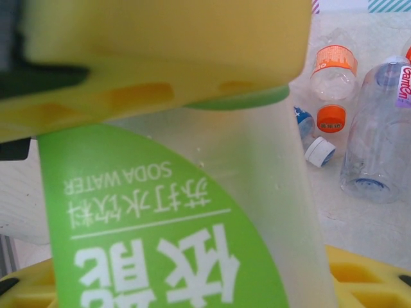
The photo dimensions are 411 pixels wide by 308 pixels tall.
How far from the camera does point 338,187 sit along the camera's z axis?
0.900 ft

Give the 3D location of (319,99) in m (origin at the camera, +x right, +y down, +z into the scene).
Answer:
(0.144, -0.069, 0.309)

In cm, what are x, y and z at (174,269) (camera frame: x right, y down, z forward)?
(-0.5, 1.9, 4.1)

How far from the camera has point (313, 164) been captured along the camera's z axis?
303mm

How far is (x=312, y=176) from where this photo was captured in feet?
0.963

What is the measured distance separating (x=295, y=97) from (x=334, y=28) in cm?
18.1

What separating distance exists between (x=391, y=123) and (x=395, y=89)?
0.140ft

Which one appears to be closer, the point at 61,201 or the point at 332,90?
the point at 61,201

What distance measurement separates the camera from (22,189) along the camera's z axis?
0.325 meters

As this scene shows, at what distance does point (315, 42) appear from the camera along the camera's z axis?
0.445 meters

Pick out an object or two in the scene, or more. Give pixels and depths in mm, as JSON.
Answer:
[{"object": "bottle", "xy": [193, 212], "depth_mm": 43}]

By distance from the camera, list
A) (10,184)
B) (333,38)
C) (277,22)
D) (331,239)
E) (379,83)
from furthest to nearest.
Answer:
(333,38) > (10,184) > (379,83) > (331,239) > (277,22)

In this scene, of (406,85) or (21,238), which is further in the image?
(21,238)

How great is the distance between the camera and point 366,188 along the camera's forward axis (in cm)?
23.5

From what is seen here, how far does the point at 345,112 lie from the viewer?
29.3 centimetres

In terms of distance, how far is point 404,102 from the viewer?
0.809 feet

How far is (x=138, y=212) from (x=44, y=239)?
0.444m

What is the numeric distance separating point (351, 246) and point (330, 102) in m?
0.161
